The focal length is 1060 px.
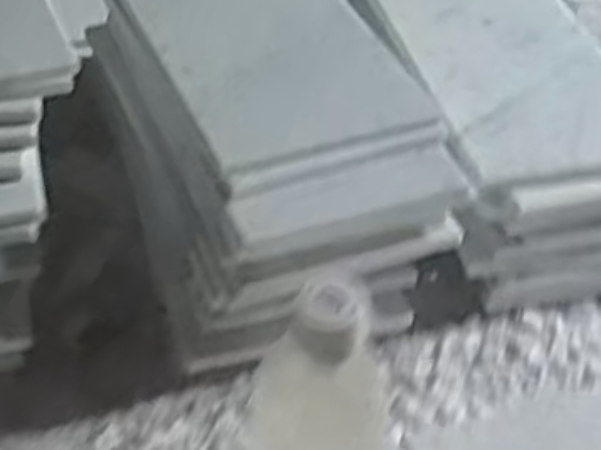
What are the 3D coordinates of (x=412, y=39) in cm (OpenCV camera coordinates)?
(8.3, -13.9, 79.1)

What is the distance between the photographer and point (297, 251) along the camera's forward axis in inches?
25.21

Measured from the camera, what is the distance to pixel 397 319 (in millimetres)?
716

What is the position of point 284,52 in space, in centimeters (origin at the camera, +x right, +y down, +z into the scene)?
(-1.1, -11.5, 70.3)

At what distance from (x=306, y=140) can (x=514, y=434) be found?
223 millimetres

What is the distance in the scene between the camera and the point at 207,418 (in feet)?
2.193

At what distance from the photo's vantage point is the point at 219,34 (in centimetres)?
69.7

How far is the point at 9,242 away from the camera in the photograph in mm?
635

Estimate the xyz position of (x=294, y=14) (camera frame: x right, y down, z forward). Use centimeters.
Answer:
(-0.4, -14.8, 73.8)

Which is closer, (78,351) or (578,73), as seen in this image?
(78,351)

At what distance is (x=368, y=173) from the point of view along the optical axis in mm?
651

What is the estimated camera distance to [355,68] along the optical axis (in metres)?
0.710

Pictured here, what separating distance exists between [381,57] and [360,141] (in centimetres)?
10.0

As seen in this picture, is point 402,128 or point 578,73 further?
point 578,73

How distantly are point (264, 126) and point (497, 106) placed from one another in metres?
0.188

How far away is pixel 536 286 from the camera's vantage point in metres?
0.741

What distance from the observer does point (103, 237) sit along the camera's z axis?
732 millimetres

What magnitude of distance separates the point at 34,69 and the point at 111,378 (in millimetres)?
211

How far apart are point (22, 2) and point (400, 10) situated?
289 mm
